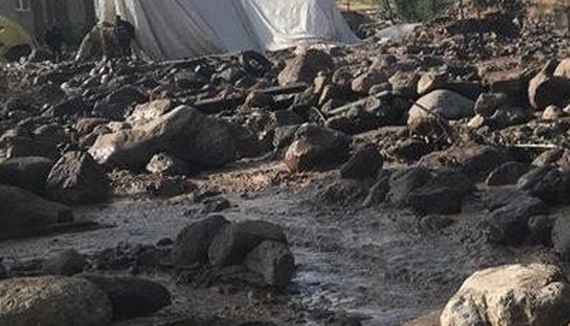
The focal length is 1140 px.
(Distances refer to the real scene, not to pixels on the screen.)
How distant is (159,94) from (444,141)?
880 cm

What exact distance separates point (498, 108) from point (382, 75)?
315 centimetres

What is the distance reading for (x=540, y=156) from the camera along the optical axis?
10.5m

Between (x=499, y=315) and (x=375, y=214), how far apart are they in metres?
5.15

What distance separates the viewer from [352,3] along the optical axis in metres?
55.3

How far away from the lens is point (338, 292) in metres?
7.40

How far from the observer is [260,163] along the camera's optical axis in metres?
13.4

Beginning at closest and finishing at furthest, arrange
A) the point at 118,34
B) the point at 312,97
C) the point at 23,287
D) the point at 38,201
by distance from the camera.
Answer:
the point at 23,287 → the point at 38,201 → the point at 312,97 → the point at 118,34

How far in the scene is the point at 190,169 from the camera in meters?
13.3

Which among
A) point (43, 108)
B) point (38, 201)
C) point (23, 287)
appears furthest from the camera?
point (43, 108)

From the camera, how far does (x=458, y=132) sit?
12461 millimetres

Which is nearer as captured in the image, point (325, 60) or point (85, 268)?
point (85, 268)

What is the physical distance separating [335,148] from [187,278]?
437cm

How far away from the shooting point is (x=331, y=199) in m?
10.4

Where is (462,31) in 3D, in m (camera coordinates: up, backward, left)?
(3.39, -29.24, -4.59)

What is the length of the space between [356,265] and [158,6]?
77.3 feet

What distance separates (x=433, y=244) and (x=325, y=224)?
1475 mm

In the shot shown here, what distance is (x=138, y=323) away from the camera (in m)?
6.81

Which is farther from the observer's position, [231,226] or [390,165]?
[390,165]

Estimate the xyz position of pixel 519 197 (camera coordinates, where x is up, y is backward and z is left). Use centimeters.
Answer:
(-27, -894, -186)

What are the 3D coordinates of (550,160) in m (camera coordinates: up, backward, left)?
(0.02, -10.15, -2.40)

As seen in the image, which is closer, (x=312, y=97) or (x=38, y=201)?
(x=38, y=201)

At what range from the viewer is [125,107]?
62.8 ft
